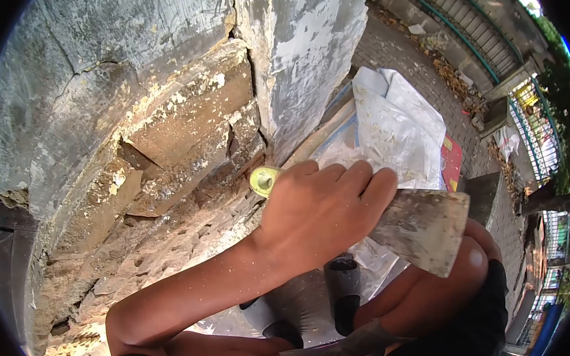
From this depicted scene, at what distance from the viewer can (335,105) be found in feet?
2.127

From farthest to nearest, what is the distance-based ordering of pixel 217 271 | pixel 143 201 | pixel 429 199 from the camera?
pixel 143 201, pixel 217 271, pixel 429 199

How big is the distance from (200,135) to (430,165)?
0.728 metres

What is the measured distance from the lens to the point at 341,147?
1.927 feet

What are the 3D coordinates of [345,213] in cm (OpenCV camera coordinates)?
(4.3, 2.5, 13.7)

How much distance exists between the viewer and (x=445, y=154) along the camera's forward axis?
2.227 feet

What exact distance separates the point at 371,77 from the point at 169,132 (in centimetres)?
80.7

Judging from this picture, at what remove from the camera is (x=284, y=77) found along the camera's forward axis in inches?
9.01

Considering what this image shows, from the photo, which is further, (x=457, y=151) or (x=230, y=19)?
(x=457, y=151)

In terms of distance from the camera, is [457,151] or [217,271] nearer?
[217,271]

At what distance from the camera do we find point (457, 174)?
2.187 ft

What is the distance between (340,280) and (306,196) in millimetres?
482

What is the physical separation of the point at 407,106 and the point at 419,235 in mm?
744

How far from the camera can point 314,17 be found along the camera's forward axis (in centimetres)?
15.8

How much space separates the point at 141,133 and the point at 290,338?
62.5 centimetres

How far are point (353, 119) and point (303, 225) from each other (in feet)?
1.727

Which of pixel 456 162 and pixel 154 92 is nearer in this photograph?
pixel 154 92

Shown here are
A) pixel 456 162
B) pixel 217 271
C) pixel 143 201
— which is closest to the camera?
pixel 217 271

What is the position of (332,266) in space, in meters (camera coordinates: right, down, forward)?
(0.140, 0.260, 0.543)

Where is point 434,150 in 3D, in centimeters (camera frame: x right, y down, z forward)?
(58.7, -11.1, 63.3)

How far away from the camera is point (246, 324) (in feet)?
1.623

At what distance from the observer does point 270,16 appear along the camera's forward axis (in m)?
0.128

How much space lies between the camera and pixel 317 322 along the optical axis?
520mm
